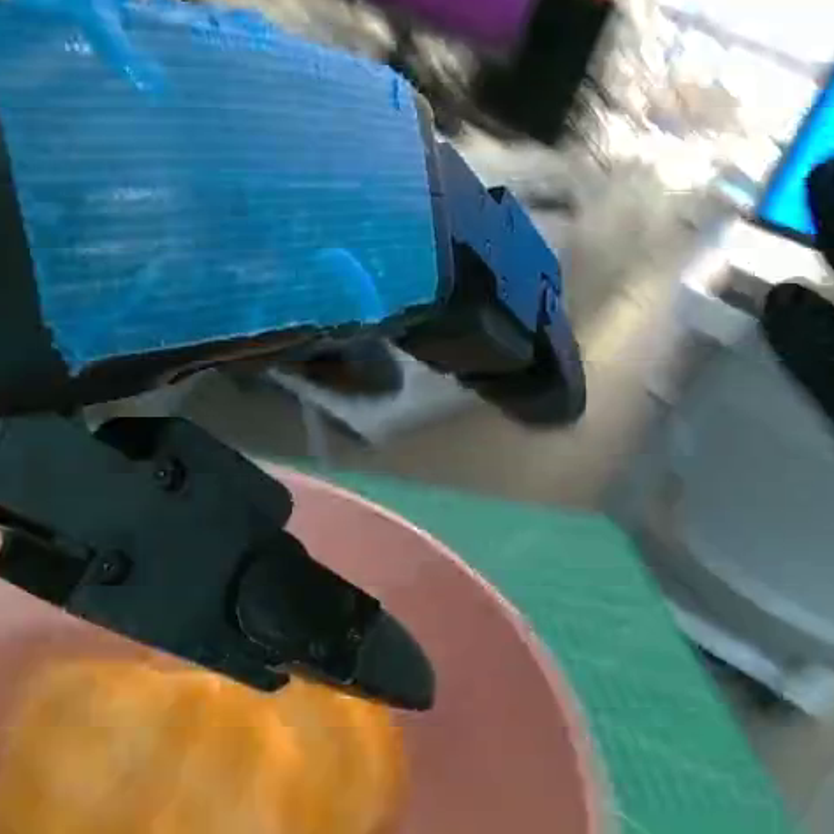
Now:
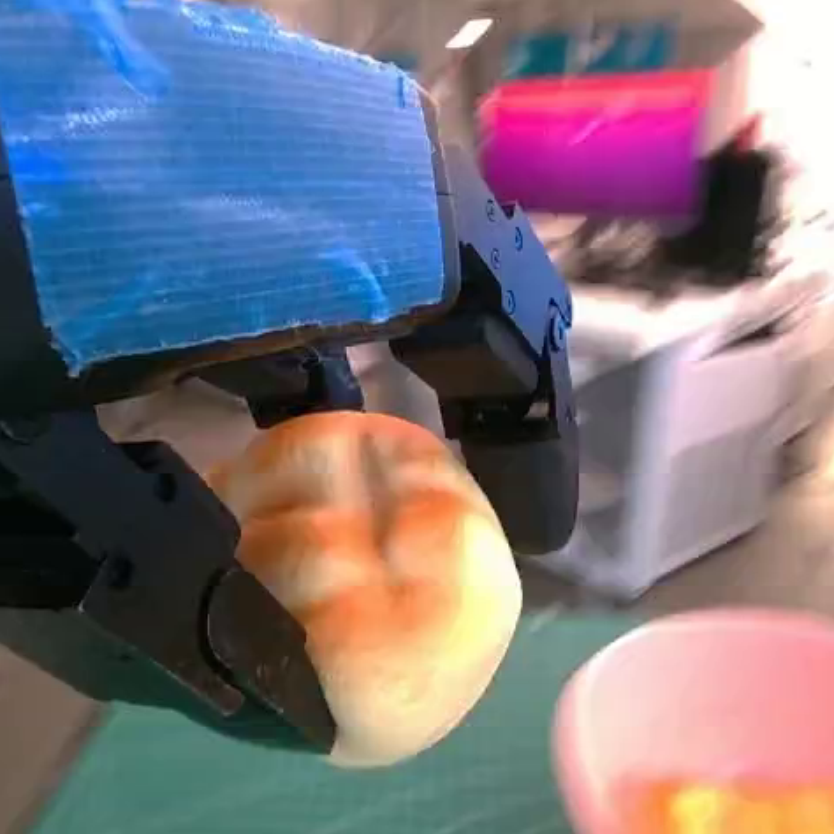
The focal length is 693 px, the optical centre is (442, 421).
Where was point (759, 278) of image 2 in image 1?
[564, 142]
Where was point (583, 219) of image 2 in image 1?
[400, 20]
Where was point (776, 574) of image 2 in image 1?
[511, 438]
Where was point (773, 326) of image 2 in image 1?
[565, 196]
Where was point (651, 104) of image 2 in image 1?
out of view
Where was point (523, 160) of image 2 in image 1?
out of view
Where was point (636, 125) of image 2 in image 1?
out of view
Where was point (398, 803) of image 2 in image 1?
out of view
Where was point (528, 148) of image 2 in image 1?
out of view
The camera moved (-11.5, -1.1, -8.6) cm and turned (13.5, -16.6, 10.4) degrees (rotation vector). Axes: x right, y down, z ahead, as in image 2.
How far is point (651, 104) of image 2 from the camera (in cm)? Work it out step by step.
In image 1: out of view, so can't triangulate
Depth by eye ~ 162.7 cm
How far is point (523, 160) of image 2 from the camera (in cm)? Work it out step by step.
In image 1: out of view, so can't triangulate
Depth by eye ~ 176.2 cm
